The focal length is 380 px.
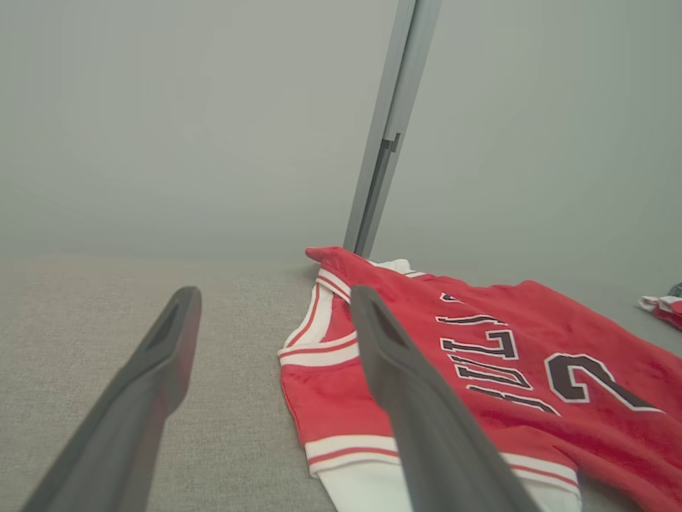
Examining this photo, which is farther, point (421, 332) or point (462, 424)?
point (421, 332)

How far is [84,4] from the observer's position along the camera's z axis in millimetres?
453

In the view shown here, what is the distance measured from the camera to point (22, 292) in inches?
11.40

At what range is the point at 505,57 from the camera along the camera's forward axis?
705 millimetres

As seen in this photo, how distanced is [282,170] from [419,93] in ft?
0.913

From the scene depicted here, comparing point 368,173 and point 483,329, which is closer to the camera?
point 483,329

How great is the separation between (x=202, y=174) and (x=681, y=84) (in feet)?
3.176

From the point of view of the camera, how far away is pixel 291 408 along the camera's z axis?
238 mm

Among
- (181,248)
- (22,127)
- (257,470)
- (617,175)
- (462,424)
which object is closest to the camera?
(462,424)

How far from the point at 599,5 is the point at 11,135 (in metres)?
1.008

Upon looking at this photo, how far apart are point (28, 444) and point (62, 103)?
1.700ft

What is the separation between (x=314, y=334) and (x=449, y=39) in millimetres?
594

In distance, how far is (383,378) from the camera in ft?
0.268

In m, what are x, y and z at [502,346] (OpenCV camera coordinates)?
(0.133, 0.076, 0.343)

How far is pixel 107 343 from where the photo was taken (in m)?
0.255

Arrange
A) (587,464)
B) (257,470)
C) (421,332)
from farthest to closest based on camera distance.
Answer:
(421,332) → (587,464) → (257,470)

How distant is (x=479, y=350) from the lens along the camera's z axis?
1.118 feet

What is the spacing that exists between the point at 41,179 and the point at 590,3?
0.980m

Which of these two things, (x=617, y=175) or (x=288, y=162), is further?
(x=617, y=175)

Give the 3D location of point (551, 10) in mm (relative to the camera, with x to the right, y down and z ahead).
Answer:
(363, -425, 689)

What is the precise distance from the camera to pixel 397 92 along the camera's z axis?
68.2cm

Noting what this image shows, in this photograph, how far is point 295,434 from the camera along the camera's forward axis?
8.94 inches

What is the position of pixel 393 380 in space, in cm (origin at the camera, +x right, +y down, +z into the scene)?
(1.0, 2.5, 7.9)
